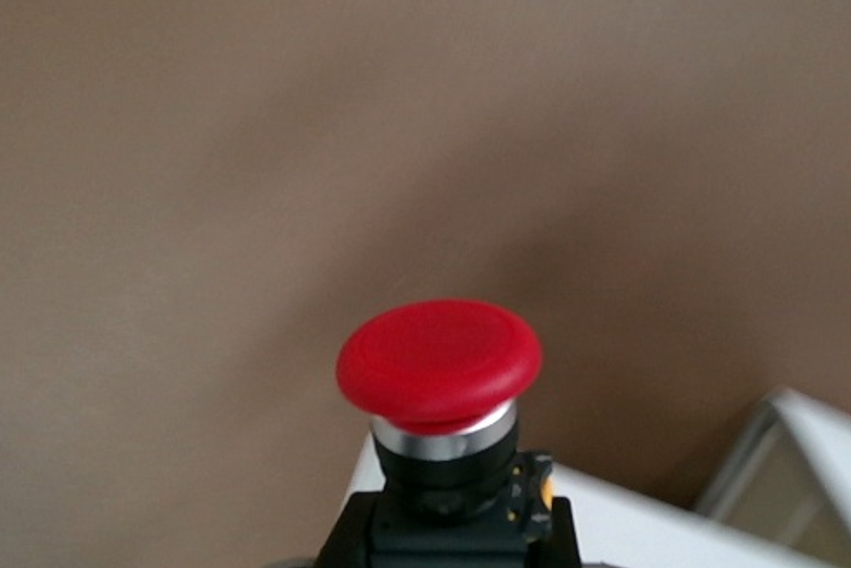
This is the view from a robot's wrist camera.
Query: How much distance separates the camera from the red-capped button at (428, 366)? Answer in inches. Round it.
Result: 5 inches, roughly.
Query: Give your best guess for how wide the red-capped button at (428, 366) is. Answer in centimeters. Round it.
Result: Best guess: 4 centimeters.
